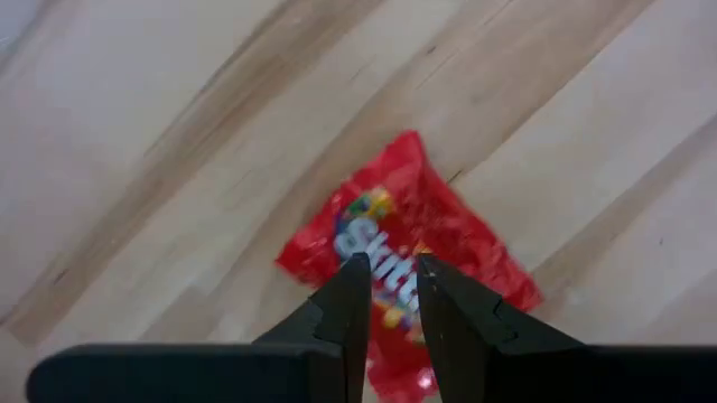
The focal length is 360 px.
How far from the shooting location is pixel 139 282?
13.7cm

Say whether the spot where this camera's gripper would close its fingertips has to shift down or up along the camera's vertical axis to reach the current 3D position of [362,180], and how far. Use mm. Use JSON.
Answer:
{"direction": "up", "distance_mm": 27}

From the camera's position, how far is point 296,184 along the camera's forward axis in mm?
130

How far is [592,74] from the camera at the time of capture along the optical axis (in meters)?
0.122

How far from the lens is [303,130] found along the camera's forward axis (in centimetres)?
12.6

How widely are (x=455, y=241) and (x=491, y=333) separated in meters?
0.065

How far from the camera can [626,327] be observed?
14.1 centimetres

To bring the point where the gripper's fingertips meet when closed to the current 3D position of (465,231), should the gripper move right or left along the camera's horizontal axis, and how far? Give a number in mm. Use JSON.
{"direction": "right", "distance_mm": 26}

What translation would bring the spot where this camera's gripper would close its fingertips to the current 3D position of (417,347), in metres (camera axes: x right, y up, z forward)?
(0.009, -0.030, 0.015)

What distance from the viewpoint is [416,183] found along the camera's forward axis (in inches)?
4.71

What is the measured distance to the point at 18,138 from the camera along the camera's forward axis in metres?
0.126

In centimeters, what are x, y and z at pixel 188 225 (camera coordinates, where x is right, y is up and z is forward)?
(-6.3, -0.8, 13.2)

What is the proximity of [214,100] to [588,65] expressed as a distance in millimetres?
128

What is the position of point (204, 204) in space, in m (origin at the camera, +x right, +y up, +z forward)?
(-0.057, 0.000, 0.131)

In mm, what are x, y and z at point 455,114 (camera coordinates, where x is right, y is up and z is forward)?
(32, 31, 125)

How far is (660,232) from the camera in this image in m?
0.133

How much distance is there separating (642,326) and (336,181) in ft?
0.432

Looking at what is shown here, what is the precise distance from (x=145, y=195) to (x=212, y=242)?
1.14 inches

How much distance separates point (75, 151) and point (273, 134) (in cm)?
7.1

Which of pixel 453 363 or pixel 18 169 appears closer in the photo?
pixel 453 363

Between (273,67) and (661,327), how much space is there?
0.576ft

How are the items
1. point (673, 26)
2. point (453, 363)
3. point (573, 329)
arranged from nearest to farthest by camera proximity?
1. point (453, 363)
2. point (673, 26)
3. point (573, 329)

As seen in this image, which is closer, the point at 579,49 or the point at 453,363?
the point at 453,363

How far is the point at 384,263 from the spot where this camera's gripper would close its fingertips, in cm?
1.3

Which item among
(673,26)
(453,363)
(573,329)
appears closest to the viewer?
(453,363)

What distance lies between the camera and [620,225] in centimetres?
13.3
